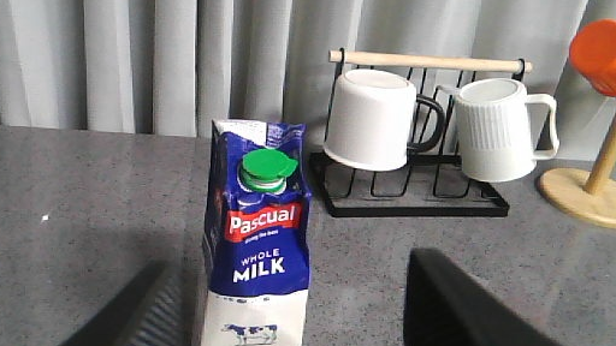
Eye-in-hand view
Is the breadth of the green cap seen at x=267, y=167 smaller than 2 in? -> Yes.
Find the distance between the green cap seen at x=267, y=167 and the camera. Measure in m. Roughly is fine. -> 0.37
